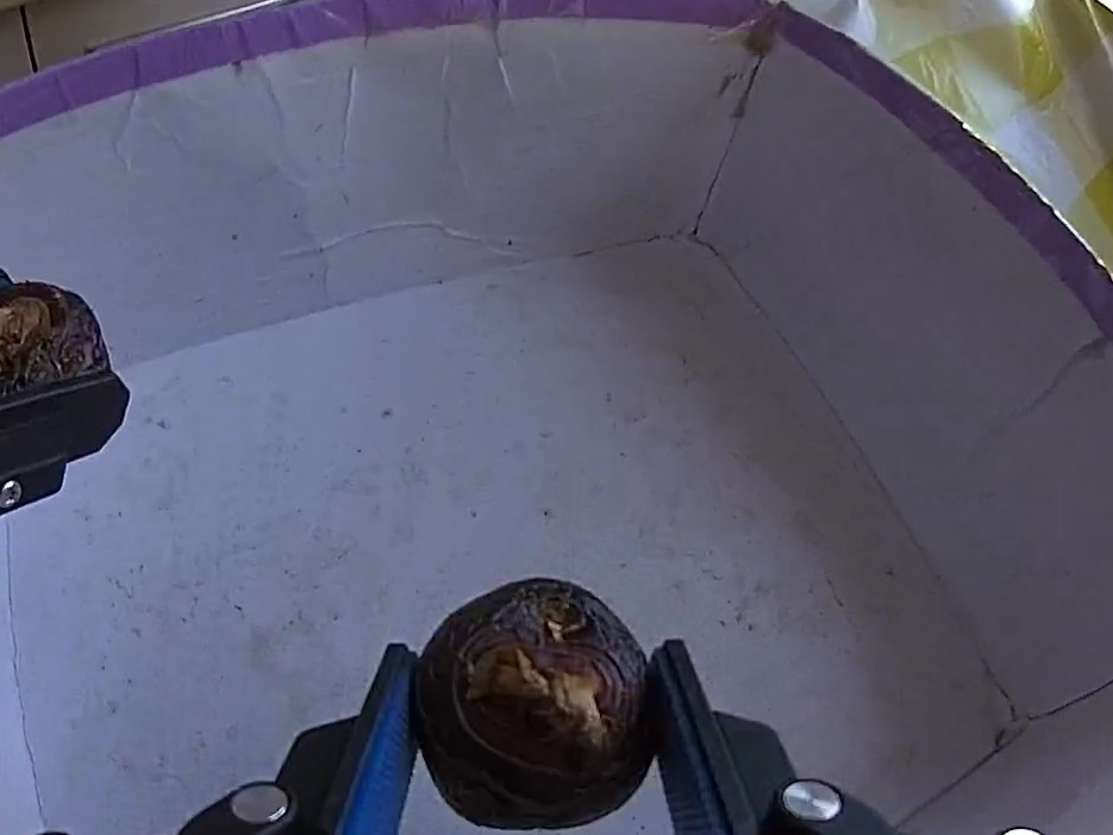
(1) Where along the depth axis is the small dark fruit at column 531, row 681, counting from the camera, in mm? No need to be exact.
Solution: I'd say 104 mm.
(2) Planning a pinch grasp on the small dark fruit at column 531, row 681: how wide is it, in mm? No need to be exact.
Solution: Looks like 35 mm.
